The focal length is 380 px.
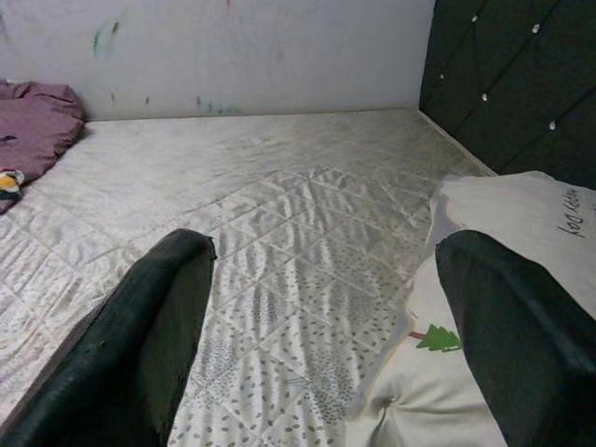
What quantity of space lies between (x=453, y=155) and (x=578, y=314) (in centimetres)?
107.8

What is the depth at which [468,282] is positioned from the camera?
0.294ft

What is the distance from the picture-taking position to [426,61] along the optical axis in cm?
128.0

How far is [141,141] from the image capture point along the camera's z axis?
3.859 ft

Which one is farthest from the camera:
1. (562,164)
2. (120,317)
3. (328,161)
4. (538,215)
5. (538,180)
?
(328,161)

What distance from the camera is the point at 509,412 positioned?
0.244 feet

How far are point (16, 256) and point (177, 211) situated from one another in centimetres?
30.9

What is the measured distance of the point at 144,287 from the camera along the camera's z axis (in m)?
0.07

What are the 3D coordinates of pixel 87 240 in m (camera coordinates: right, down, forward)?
(-0.425, 0.039, 0.761)

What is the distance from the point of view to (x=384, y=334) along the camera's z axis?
1.847ft

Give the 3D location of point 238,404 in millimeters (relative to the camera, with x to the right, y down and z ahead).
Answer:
(-74, 229, 474)

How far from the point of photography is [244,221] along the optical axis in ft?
2.67

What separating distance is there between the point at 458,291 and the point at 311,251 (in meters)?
0.63

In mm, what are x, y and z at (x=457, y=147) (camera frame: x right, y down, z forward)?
(464, -214, 1096)

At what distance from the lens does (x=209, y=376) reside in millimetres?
506

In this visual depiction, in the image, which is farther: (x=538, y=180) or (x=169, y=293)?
(x=538, y=180)

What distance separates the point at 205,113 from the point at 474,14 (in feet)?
2.94

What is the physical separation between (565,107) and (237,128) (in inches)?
35.29

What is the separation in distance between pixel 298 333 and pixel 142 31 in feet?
3.72

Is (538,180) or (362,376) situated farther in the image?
(538,180)

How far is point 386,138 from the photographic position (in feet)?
3.81

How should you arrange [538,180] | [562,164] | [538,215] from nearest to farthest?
[538,215] → [538,180] → [562,164]
